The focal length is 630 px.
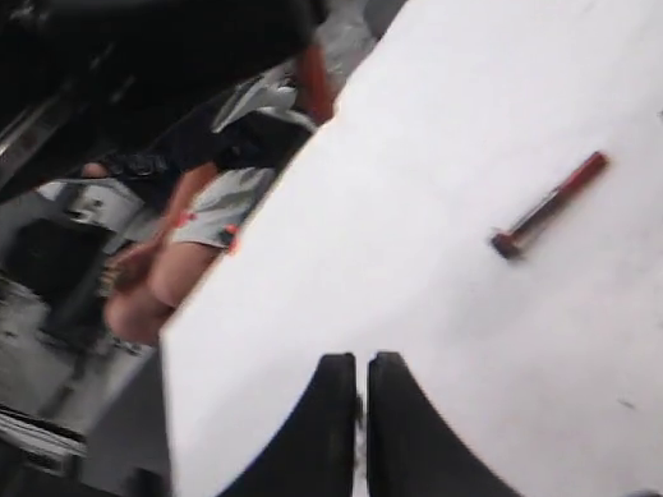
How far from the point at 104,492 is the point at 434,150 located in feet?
1.328

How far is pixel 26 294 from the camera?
3.639 meters

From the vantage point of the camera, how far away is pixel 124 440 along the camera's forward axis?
67.9cm

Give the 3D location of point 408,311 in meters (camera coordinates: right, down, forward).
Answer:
(0.049, 0.040, 0.399)

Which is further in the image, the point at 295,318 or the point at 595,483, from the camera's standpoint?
the point at 295,318

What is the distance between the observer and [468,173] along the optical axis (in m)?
0.436

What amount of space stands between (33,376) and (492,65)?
3.628 metres

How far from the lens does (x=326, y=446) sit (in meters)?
0.086

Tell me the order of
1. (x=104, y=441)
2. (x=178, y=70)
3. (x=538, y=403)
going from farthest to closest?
(x=104, y=441) → (x=538, y=403) → (x=178, y=70)

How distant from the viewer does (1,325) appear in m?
3.527

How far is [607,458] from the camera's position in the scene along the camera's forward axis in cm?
23.9

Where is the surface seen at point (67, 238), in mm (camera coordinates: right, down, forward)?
(-1407, -55, 3393)

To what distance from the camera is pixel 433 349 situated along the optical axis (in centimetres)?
35.7

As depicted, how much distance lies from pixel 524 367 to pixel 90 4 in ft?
0.778

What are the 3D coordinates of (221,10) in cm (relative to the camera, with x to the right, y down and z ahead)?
(-2.8, -6.1, 16.2)

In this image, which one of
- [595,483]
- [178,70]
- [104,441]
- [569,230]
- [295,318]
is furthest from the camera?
[104,441]

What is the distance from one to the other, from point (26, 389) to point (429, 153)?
11.748 feet

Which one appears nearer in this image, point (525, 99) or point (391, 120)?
point (525, 99)

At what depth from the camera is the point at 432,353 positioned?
1.169ft

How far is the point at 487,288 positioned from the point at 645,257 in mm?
92

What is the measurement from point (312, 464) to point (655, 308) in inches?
8.84

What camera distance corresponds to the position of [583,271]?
0.301 meters

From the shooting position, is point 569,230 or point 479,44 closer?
point 569,230
